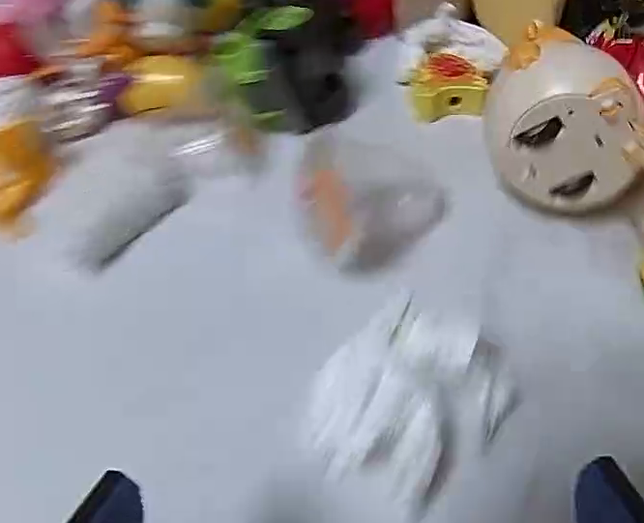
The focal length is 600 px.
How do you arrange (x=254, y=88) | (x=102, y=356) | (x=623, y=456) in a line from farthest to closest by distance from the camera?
(x=254, y=88)
(x=102, y=356)
(x=623, y=456)

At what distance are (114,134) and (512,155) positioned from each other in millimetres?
185

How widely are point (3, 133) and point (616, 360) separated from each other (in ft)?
0.868

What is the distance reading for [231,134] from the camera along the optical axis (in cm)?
24.9

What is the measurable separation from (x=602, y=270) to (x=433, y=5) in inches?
6.07

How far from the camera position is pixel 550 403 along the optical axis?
0.556 ft

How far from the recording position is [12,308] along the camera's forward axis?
214 millimetres

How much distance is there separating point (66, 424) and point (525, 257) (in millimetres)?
170

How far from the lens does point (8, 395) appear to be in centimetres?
19.0

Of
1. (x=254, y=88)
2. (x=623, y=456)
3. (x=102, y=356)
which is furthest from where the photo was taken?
(x=254, y=88)

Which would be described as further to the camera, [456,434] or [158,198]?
[158,198]

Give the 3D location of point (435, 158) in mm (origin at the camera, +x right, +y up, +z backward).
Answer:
(46, 43, -238)

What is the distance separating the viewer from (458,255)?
0.207 m

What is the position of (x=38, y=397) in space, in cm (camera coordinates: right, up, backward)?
(-10.1, -4.6, -18.8)

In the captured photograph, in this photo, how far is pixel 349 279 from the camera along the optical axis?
20.5cm

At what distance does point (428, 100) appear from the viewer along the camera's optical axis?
9.64 inches

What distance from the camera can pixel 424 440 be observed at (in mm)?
167

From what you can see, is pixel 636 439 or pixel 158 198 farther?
pixel 158 198

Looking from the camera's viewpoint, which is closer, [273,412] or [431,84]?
[273,412]

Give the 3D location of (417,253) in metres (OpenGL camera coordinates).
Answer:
(0.034, 0.003, -0.210)

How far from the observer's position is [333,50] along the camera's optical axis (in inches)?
10.37

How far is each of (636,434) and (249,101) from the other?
0.190 meters

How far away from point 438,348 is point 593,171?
82 millimetres
